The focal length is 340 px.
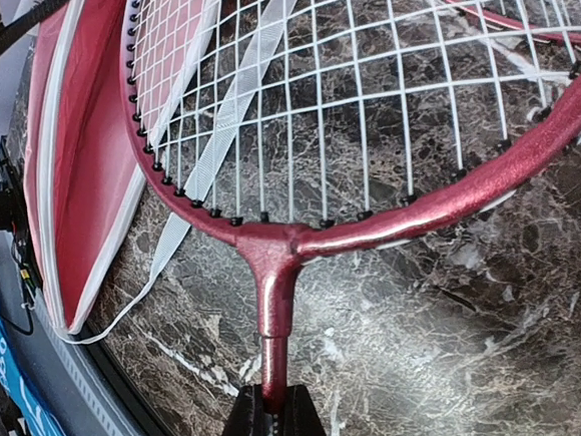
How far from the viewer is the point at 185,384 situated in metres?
0.223

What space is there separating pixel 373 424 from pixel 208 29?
9.82 inches

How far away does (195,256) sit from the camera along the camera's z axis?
210 millimetres

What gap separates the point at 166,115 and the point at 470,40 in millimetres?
185

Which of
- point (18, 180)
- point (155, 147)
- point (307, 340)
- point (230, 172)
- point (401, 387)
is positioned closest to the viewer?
point (401, 387)

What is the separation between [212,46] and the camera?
19.8 cm

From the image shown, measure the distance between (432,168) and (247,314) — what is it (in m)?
0.125

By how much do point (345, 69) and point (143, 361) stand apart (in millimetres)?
258

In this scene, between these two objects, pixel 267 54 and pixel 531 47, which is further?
pixel 267 54

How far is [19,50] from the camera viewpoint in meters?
0.434

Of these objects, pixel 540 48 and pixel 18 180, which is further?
pixel 18 180

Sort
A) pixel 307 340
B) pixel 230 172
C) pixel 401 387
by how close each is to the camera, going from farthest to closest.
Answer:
pixel 230 172
pixel 307 340
pixel 401 387

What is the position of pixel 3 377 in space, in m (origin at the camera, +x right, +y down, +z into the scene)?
(-0.528, 0.295, 0.430)

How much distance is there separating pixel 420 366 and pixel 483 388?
0.033m

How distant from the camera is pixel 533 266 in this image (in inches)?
4.57

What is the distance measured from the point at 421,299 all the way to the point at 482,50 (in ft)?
0.370

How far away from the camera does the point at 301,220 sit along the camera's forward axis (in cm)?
17.1

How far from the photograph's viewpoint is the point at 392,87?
144 millimetres

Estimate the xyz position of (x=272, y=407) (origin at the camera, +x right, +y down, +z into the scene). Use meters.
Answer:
(-0.004, 0.049, 0.080)

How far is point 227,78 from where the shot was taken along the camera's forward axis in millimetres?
191

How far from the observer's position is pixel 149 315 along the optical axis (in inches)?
9.40

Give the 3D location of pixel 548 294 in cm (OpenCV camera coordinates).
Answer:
(10.7, 3.0, 11.2)

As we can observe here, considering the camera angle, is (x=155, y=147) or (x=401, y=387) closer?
(x=401, y=387)
